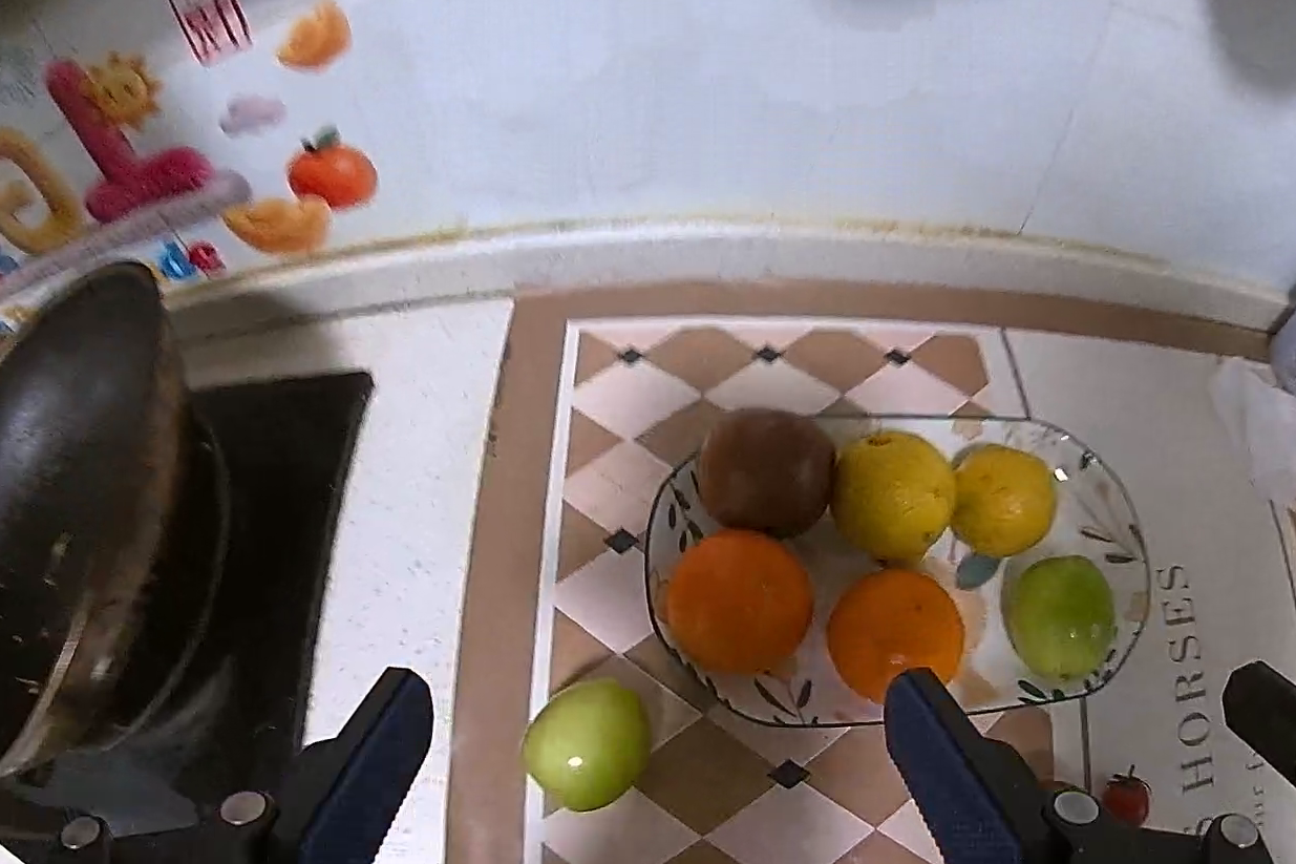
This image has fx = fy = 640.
Suppose someone pokes the floral plate at (1097, 523) so it slides right in the picture; does it go away from the centre or toward the centre of the frame? Answer in JSON.
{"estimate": "away from the centre"}
Rotate this image 180 degrees: would the green apple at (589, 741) then appear higher than the brown fruit at (764, 466)? Answer in JSON.
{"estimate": "yes"}
